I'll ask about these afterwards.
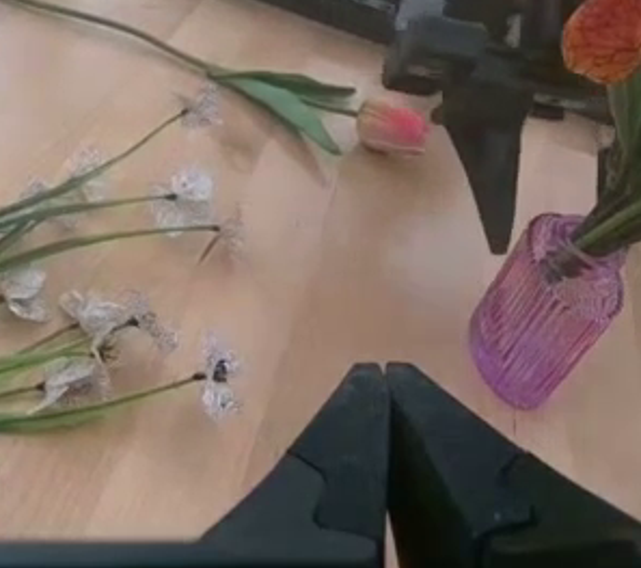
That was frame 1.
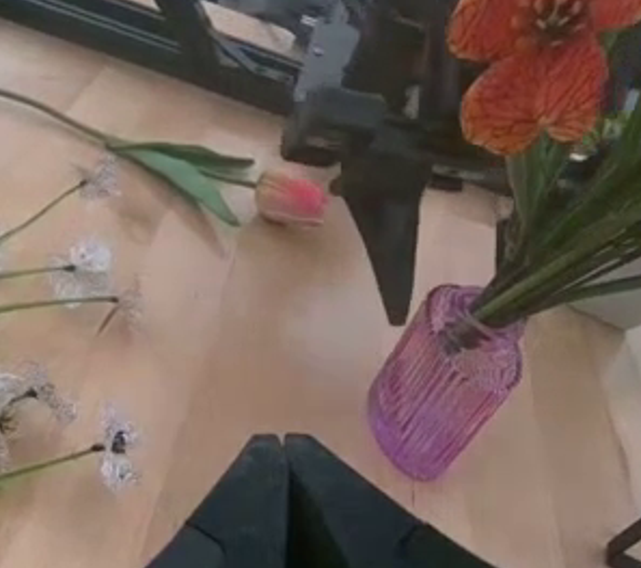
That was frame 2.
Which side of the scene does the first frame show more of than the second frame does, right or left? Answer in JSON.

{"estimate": "left"}

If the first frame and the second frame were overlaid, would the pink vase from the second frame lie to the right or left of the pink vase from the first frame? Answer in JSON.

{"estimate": "left"}

